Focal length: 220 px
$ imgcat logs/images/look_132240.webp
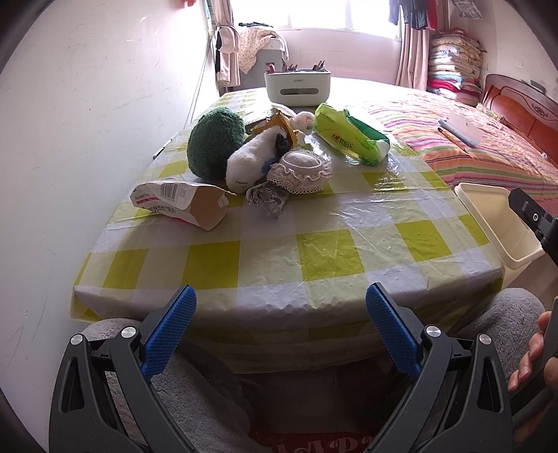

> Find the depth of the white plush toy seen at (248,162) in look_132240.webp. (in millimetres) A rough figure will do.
229 mm.
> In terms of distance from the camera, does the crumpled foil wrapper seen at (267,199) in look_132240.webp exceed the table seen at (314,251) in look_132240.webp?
yes
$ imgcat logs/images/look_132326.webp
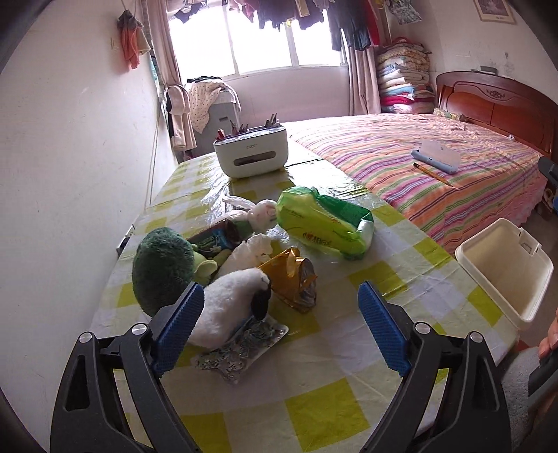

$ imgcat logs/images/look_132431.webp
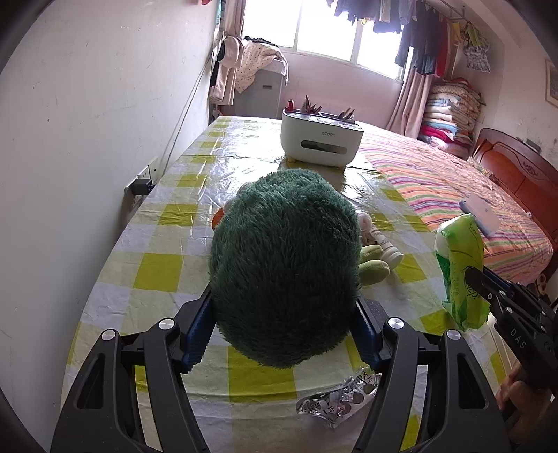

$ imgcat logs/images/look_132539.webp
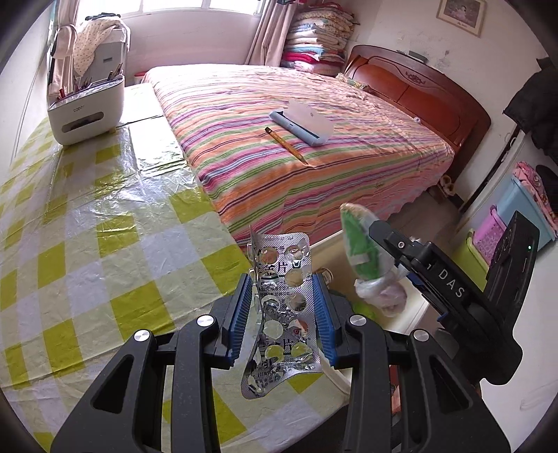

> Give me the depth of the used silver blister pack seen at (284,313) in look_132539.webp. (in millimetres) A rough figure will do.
Roughly 113 mm.
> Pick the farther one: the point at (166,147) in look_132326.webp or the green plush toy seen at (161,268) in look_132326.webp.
The point at (166,147) in look_132326.webp, by depth.
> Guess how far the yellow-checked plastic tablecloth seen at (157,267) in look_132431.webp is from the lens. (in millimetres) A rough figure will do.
About 223 mm from the camera.
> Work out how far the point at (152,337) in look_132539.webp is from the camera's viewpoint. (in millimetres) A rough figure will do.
It's 65 mm away.
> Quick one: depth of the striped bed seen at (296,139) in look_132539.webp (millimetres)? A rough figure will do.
Maybe 438 mm.
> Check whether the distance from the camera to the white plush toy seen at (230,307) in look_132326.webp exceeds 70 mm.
yes
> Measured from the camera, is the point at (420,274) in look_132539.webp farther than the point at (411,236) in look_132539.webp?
no
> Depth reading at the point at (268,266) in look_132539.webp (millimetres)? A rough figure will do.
122 mm, roughly.
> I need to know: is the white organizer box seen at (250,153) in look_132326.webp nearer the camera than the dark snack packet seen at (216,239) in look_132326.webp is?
no
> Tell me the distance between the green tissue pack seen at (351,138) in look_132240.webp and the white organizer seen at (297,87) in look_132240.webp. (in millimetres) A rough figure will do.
Somewhere around 363 mm.
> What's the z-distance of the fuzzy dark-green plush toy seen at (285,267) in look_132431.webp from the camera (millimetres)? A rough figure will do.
I'd say 79 mm.
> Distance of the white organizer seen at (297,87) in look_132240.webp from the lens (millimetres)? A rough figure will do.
It's about 530 mm away.
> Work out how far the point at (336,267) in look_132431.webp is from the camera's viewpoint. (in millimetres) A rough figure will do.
It's 80 mm away.
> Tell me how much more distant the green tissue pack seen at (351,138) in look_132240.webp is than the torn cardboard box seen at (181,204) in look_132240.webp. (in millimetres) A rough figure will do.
Depth difference is 123 mm.
